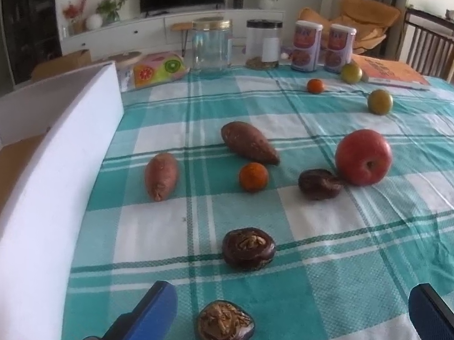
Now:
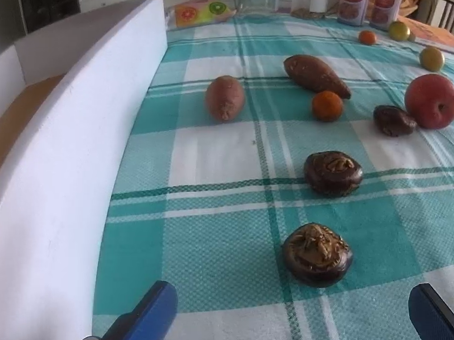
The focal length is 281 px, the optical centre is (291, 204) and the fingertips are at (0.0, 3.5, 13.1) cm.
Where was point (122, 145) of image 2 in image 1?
[79, 221]
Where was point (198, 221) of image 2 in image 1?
[135, 294]
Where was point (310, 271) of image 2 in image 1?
out of view
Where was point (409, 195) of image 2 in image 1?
[324, 263]
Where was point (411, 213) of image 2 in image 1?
[323, 282]
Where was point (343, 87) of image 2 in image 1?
[272, 153]
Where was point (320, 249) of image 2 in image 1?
[219, 325]
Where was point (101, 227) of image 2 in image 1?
[63, 297]
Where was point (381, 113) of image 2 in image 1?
[303, 181]
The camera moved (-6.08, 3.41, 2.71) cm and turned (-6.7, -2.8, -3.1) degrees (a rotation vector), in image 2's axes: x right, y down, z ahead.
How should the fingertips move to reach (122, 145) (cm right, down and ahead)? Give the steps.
Same point in image 1: (79, 221)
Lens distortion: too large to triangulate
Depth ≈ 22.1 cm
Right of the camera ≈ -15.5 cm
Down from the camera ≈ -5.5 cm
From the fingertips = (right, down, depth) - fingertips = (-15.5, -5.5, 22.1) - (0.0, 3.5, 13.1) = (-15.5, -9.0, 9.0) cm
Is that point where the fingertips would close? no
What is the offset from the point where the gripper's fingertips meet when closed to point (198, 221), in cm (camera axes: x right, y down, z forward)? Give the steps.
Same point in image 1: (135, 294)
Lens distortion: too large to triangulate
Depth ≈ 19.2 cm
Right of the camera ≈ -6.6 cm
Down from the camera ≈ 1.2 cm
From the fingertips = (right, down, depth) - fingertips = (-6.6, 1.2, 19.2) - (0.0, 3.5, 13.1) = (-6.6, -2.3, 6.1) cm
Is that point where the fingertips would close? no
